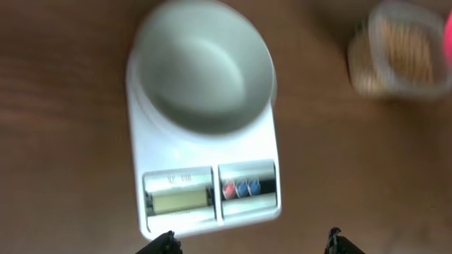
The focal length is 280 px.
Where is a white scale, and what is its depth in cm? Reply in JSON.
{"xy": [208, 174], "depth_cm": 28.2}
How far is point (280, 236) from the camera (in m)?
0.333
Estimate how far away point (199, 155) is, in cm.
27.9
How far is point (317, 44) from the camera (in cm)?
39.5
